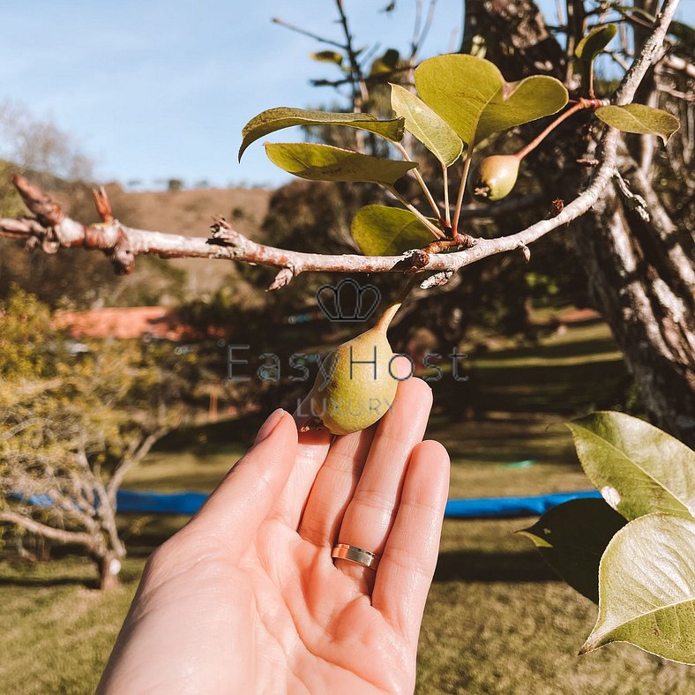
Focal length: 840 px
Q1. What is the longest measurement of the gold wedding ring? [mm]
A1. 20

Q2. How far from the camera would you say the gold wedding ring is? [mm]
A2. 343

Q3. Could you work out the distance between the gold wedding ring seen at (355, 556) and the small green pear seen at (356, 381)? [mm]
A3. 96

Q4. I'm curious how long the small green pear seen at (356, 381) is. [mm]
A4. 49

